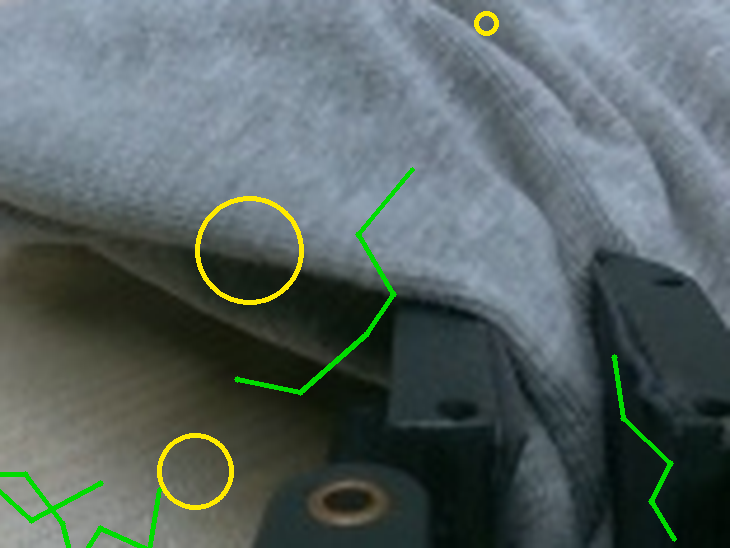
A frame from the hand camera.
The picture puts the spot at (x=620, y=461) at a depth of 8.1 centimetres.
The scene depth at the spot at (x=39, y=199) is 9.6 centimetres.
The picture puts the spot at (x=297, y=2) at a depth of 9.9 centimetres.
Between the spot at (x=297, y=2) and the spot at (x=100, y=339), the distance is 7.2 centimetres.
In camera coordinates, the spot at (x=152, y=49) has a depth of 9.9 centimetres.
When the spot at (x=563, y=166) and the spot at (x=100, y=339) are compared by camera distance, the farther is the spot at (x=100, y=339).
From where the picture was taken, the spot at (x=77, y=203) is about 9.4 centimetres away.
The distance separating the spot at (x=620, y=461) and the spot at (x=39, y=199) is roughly 5.7 centimetres.
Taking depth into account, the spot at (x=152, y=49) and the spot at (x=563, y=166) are 4.1 centimetres apart.
